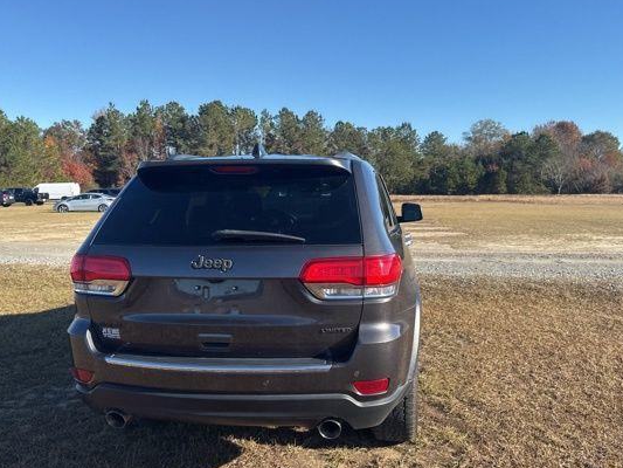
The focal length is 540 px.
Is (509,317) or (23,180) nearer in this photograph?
(509,317)

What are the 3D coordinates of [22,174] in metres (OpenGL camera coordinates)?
(-40.75, 8.31, -76.51)

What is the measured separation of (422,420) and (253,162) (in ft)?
7.09

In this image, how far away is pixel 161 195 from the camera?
119 inches

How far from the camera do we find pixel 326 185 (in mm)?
2953

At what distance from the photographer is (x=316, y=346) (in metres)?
2.64

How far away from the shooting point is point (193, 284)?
2691 mm

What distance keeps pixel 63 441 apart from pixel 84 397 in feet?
2.77

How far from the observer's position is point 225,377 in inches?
103

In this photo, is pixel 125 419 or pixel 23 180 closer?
pixel 125 419

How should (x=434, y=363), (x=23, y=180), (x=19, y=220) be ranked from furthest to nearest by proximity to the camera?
(x=23, y=180) → (x=19, y=220) → (x=434, y=363)

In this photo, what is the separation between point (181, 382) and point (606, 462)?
2494 millimetres

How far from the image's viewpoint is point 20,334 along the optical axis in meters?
5.89

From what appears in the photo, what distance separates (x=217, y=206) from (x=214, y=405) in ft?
3.35

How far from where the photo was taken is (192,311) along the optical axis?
2.68 meters

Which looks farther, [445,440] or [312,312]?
[445,440]

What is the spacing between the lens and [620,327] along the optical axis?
613 centimetres

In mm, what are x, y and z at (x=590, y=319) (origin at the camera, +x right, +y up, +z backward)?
(3345, -1030, -6456)

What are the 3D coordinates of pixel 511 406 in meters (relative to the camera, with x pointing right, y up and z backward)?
(1.47, -1.27, -3.94)

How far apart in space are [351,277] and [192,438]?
1724mm

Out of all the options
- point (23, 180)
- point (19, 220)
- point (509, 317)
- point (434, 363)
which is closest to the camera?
point (434, 363)

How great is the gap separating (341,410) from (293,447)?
3.10ft

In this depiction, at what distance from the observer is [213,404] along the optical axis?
2637mm
